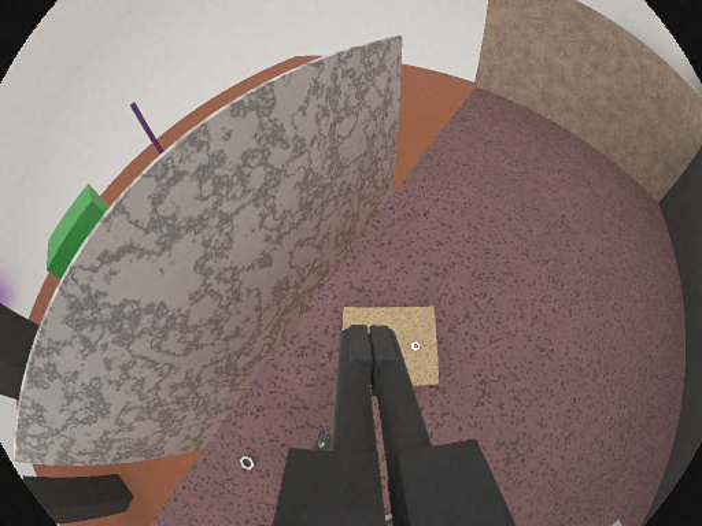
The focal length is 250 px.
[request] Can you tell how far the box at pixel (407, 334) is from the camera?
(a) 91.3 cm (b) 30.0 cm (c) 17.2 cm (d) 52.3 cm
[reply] (b)
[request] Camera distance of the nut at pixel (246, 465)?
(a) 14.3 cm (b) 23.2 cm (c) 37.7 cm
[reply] (b)
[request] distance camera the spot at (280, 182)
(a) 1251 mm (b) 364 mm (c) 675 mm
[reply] (c)
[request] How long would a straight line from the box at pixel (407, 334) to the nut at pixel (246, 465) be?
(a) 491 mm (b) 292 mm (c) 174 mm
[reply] (b)
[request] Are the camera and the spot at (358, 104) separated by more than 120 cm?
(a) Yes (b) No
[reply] (b)
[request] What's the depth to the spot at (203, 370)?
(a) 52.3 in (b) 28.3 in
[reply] (b)
